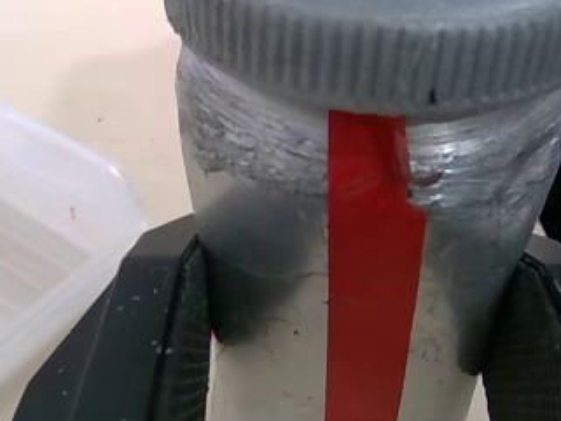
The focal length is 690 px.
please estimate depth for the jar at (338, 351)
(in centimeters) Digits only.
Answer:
7.8
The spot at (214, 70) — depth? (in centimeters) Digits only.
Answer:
6.7
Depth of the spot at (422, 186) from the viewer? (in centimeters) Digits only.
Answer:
6.5
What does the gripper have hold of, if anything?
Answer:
It is holding a capped cylindrical container between its dark fingers.
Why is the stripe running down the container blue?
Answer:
The stripe running down the container is actually red, not blue.
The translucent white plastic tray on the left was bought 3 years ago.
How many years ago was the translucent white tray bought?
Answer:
The translucent white tray was bought 3 years ago.
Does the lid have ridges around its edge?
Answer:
Yes, it does.
